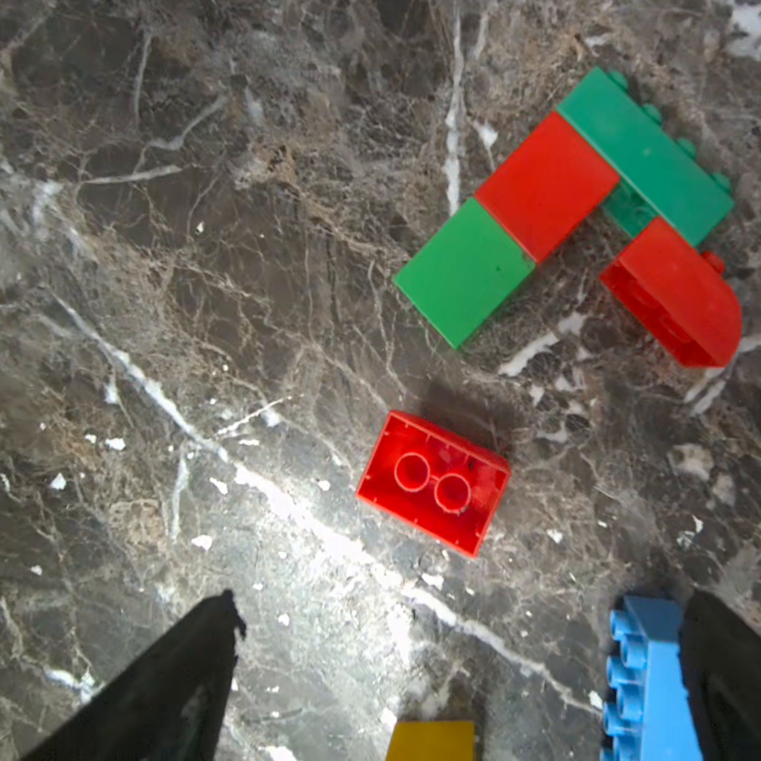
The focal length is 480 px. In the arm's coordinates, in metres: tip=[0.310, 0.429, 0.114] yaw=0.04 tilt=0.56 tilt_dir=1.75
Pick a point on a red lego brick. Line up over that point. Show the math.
Red lego brick: pixel (434, 481)
Going straight down, the gripper lands at: (469, 518)
Offset right in the image: about -0.014 m
Offset up in the image: about 0.012 m
Image right, in the arm's axes = (cos(yaw), sin(yaw)) = (cos(0.04), sin(0.04)) = (0.999, 0.040)
Image up, in the arm's axes = (-sin(yaw), cos(yaw)) = (-0.040, 0.999)
Move = offset right * image right + offset up * image up = -0.014 * (0.999, 0.040) + 0.012 * (-0.040, 0.999) = (-0.014, 0.011) m
New position = tip + move = (0.310, 0.429) + (-0.014, 0.011) = (0.296, 0.440) m
Length of the move = sqrt((-0.014)^2 + 0.011^2) = 0.018 m
Lined up already (within 0.02 m)? 0.018 < 0.02, so yes
